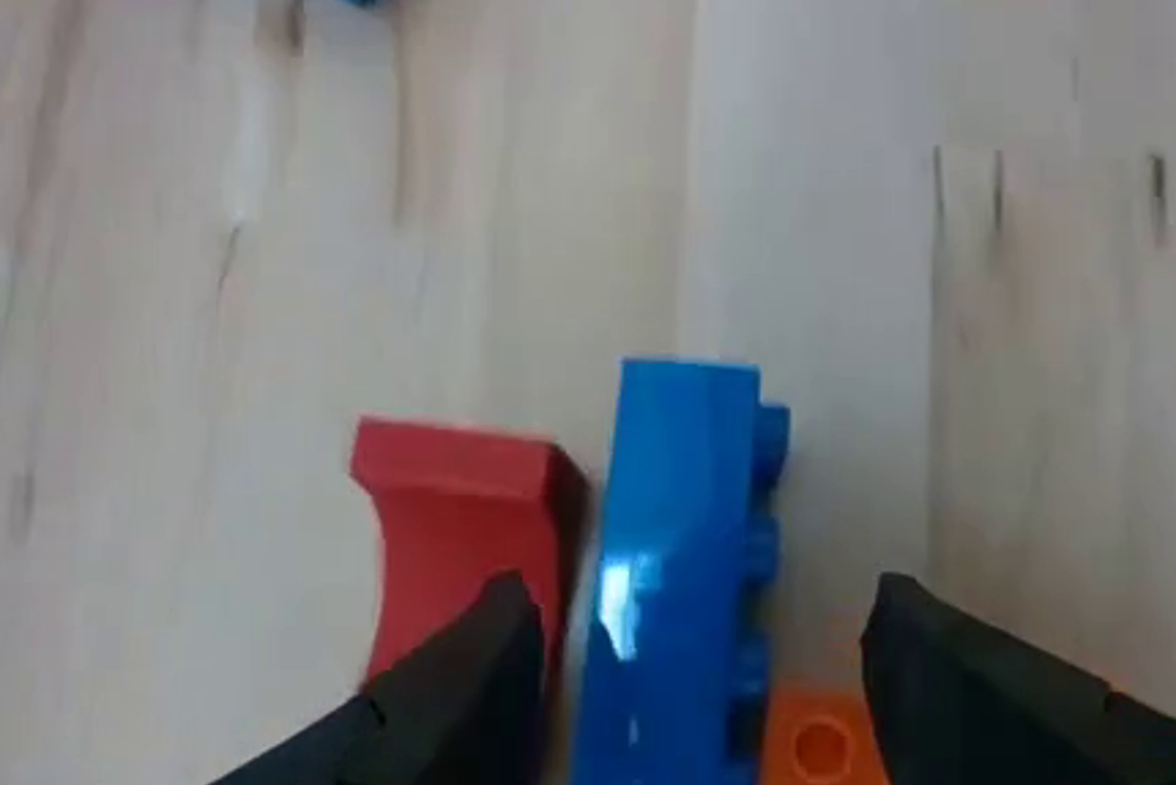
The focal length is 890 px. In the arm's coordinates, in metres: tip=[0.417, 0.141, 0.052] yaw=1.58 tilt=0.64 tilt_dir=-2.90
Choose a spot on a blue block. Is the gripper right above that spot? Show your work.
Blue block: at (660, 780)
Going straight down, the gripper lands at: (702, 627)
Gap right in the picture ≈ -0.006 m
Gap up in the picture ≈ -0.018 m
Picture right, in the arm's axes = (cos(yaw), sin(yaw)) = (cos(1.58), sin(1.58)) = (-0.009, 1.000)
Picture up, in the arm's axes = (-sin(yaw), cos(yaw)) = (-1.000, -0.009)
Move = gap right * picture right + gap up * picture up = -0.006 * (-0.009, 1.000) + (-0.018) * (-1.000, -0.009) = (0.018, -0.006) m
Target = tip + move = (0.417, 0.141) + (0.018, -0.006) = (0.435, 0.135) m
Distance to move = sqrt(0.018^2 + (-0.006)^2) = 0.019 m
Lined up (within 0.02 m)? 0.019 < 0.02, so yes
